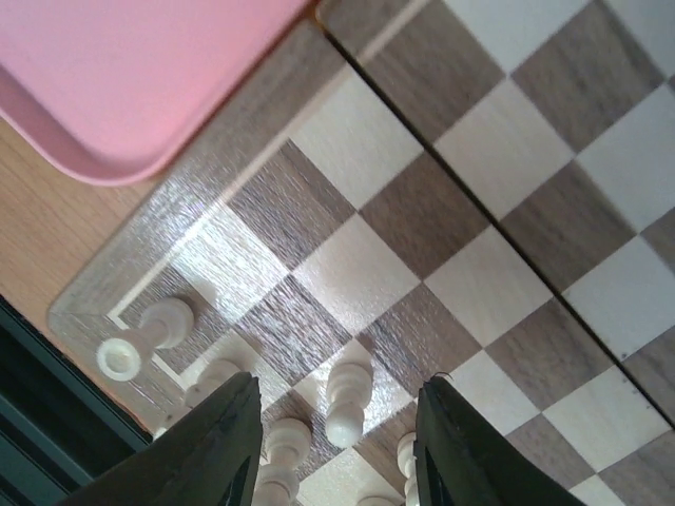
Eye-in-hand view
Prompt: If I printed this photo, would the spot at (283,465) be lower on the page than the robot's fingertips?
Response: yes

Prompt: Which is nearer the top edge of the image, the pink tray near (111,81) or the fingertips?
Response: the pink tray near (111,81)

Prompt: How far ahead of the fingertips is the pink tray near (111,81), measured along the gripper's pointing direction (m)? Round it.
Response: around 0.09 m

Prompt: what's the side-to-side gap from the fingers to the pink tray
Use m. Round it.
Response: left 0.09 m

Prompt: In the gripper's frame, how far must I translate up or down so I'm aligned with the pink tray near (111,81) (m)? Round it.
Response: up 0.06 m

